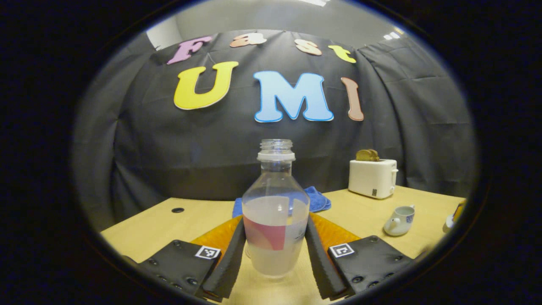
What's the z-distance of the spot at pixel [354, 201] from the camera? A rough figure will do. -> 44 cm
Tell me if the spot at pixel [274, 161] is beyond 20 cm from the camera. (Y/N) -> N
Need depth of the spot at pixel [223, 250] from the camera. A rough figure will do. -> 7 cm
